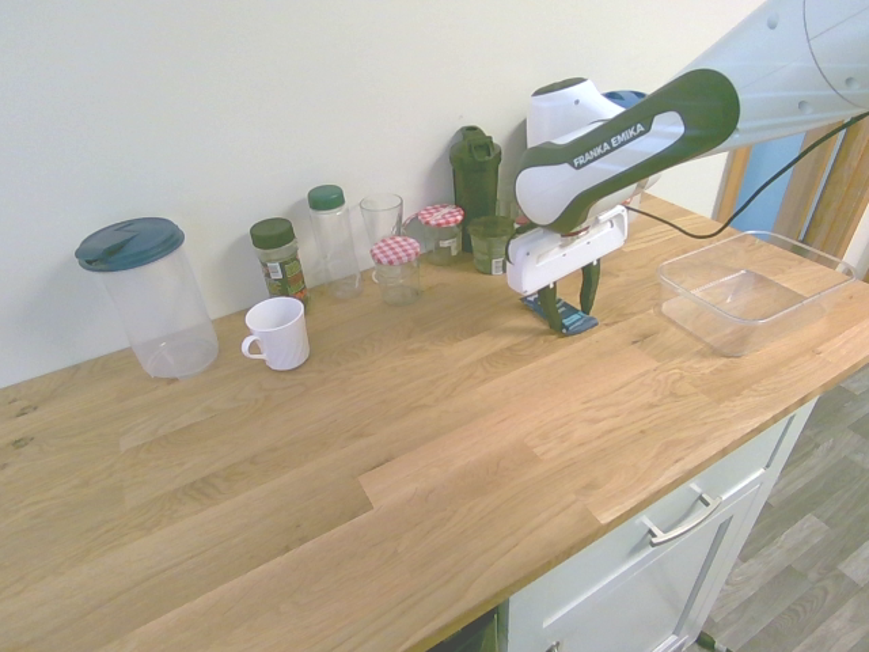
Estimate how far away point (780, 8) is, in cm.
37.7
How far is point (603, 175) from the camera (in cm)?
49.8
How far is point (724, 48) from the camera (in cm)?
40.3
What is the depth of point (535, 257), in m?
0.715
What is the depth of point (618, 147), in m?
0.473
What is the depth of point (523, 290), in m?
0.730
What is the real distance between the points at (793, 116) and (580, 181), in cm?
17.6
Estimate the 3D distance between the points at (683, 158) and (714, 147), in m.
0.023
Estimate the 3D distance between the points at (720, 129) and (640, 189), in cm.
18.5
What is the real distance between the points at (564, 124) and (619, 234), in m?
0.219
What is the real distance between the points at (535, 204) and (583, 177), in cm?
6.5
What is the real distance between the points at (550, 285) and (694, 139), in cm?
35.4
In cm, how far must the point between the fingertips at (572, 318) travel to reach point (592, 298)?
4.4
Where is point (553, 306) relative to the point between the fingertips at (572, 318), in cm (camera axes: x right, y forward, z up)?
-4.1, -5.0, 1.7
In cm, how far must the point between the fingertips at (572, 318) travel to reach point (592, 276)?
7.4
